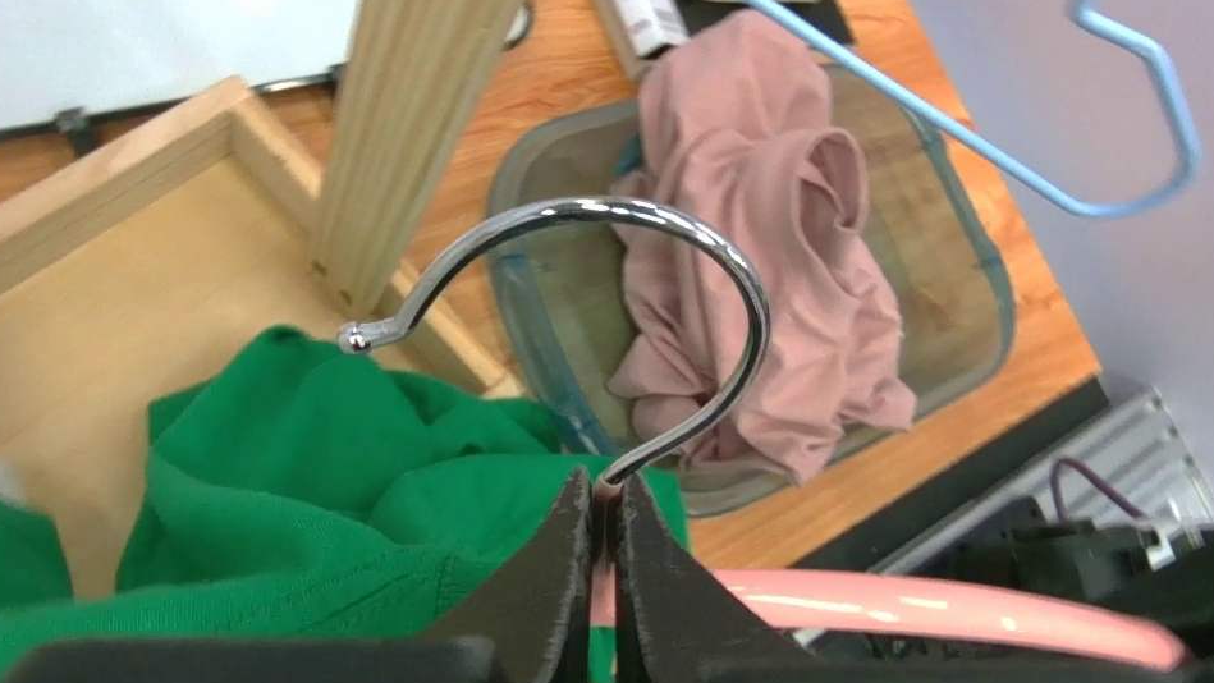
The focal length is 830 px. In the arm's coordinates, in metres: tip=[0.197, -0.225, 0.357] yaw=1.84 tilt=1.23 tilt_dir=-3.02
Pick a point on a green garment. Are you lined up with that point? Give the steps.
Green garment: at (351, 487)
Where the gripper would land if it went straight down: (367, 602)
Error right in the picture ~ -0.024 m
Error up in the picture ~ 0.042 m
Picture right, in the arm's axes = (cos(yaw), sin(yaw)) = (cos(1.84), sin(1.84)) = (-0.266, 0.964)
Picture up, in the arm's axes = (-sin(yaw), cos(yaw)) = (-0.964, -0.266)
Move = error right * picture right + error up * picture up = -0.024 * (-0.266, 0.964) + 0.042 * (-0.964, -0.266) = (-0.034, -0.034) m
Goal = tip + move = (0.197, -0.225) + (-0.034, -0.034) = (0.163, -0.259) m
Distance to move = sqrt((-0.034)**2 + (-0.034)**2) = 0.048 m
Lined up (within 0.02 m)? 0.048 >= 0.02, so no
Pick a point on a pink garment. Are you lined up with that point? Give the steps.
Pink garment: at (755, 165)
Where the gripper would land if it went straight down: (367, 602)
Error right in the picture ~ 0.166 m
Error up in the picture ~ 0.228 m
Picture right, in the arm's axes = (cos(yaw), sin(yaw)) = (cos(1.84), sin(1.84)) = (-0.266, 0.964)
Picture up, in the arm's axes = (-sin(yaw), cos(yaw)) = (-0.964, -0.266)
Move = error right * picture right + error up * picture up = 0.166 * (-0.266, 0.964) + 0.228 * (-0.964, -0.266) = (-0.264, 0.099) m
Goal = tip + move = (0.197, -0.225) + (-0.264, 0.099) = (-0.067, -0.126) m
Distance to move = sqrt((-0.264)**2 + 0.099**2) = 0.282 m
Lined up (within 0.02 m)? 0.282 >= 0.02, so no
